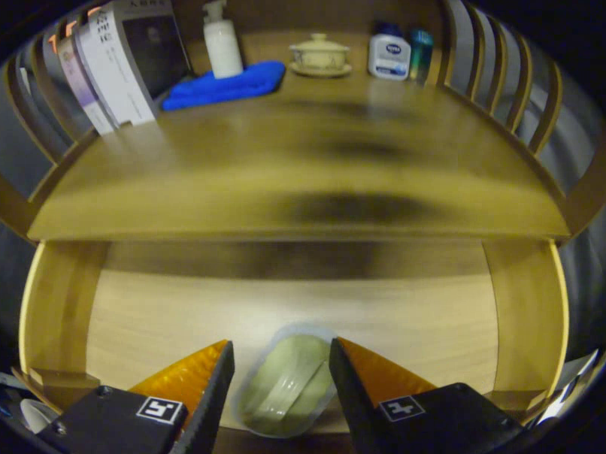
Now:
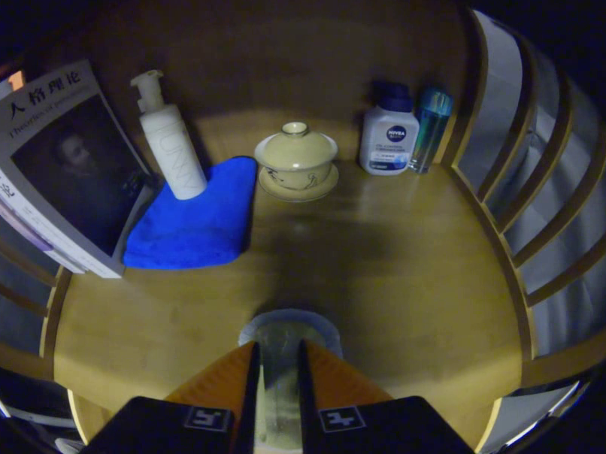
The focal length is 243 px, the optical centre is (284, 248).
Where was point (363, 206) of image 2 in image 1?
[372, 92]
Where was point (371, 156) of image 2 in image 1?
[376, 63]
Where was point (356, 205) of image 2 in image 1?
[367, 91]
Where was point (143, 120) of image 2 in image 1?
[206, 26]
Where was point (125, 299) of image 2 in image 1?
[153, 131]
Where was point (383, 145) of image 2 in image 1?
[384, 55]
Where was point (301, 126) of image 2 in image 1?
[324, 36]
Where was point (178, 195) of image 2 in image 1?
[218, 75]
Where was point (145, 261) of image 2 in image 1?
[186, 100]
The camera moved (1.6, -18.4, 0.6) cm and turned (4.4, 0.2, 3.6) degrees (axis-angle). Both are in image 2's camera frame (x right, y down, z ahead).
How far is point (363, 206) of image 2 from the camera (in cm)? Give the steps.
Match in image 1: (372, 92)
Lens distortion: too large to triangulate
Depth ≈ 24.9 cm
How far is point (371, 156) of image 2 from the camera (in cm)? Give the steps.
Match in image 1: (376, 63)
Lens distortion: too large to triangulate
Depth ≈ 24.9 cm
